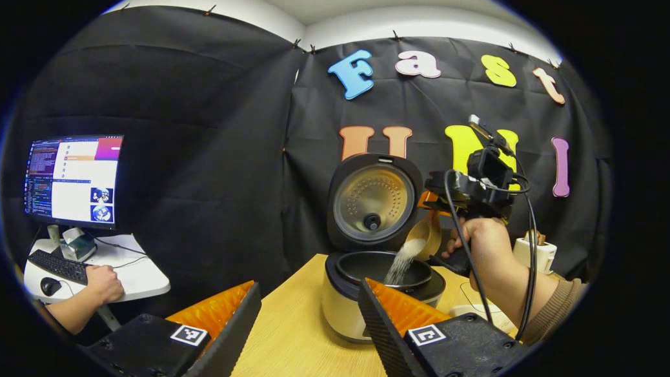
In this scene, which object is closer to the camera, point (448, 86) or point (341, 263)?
point (341, 263)

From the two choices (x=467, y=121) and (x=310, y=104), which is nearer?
(x=467, y=121)

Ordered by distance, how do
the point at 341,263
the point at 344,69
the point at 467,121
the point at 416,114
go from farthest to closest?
1. the point at 344,69
2. the point at 416,114
3. the point at 467,121
4. the point at 341,263

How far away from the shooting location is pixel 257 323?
301 mm

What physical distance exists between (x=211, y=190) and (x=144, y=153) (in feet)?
1.106

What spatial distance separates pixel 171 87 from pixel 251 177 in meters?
0.573

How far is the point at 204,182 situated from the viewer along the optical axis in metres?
0.701

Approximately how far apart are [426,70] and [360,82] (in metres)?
0.335

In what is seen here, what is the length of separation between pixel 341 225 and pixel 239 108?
746 millimetres

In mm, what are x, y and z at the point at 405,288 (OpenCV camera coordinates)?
(111, 171, 266)

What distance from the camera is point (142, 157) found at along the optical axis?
48.2 centimetres

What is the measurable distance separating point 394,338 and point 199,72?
3.241ft

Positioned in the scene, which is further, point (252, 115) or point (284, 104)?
point (284, 104)

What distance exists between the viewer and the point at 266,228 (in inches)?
34.24

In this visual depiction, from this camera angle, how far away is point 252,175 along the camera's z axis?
836mm

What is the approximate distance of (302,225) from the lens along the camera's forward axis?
0.910 m

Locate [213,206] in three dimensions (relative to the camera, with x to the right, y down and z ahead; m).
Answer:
(-0.490, 0.078, 0.725)

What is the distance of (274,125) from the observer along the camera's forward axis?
0.901 meters

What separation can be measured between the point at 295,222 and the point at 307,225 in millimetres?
56

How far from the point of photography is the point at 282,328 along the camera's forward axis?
0.299 metres

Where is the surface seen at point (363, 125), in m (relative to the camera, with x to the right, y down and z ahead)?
(0.128, -0.316, 0.864)

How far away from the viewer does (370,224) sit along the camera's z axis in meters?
0.461

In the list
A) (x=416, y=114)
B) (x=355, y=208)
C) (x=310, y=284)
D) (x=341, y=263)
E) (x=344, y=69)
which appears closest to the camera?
(x=341, y=263)
